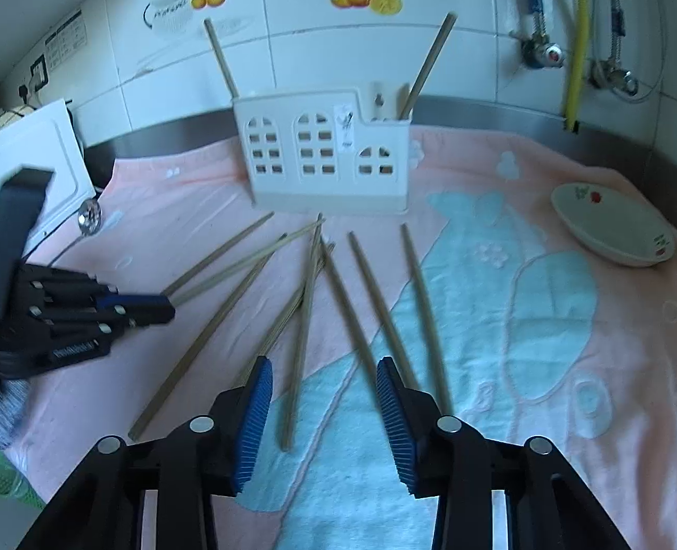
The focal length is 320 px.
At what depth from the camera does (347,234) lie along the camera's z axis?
0.323 metres

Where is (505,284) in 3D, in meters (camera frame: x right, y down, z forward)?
(0.145, 0.007, 0.249)

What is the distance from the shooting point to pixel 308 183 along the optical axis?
1.131ft

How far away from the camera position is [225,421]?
0.078 m

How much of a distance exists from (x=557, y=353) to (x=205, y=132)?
0.555m

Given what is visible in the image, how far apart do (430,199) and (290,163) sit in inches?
6.80

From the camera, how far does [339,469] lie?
0.147 meters

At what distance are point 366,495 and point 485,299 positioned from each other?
0.568ft

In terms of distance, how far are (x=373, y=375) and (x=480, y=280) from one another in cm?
13.2

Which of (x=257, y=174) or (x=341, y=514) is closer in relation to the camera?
(x=341, y=514)

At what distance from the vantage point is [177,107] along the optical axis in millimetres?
463

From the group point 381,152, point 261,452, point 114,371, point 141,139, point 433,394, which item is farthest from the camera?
point 141,139

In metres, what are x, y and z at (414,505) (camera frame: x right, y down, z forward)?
(0.040, 0.116, 0.127)

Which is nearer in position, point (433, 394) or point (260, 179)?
point (433, 394)

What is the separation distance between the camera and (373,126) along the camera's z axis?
290 mm

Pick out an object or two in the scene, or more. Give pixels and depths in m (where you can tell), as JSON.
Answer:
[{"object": "shallow bowl", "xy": [613, 228]}, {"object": "white board", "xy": [46, 136]}, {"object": "cream utensil holder", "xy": [322, 161], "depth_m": 0.324}]

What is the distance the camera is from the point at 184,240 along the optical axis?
34.2 centimetres

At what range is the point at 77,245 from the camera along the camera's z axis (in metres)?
0.373
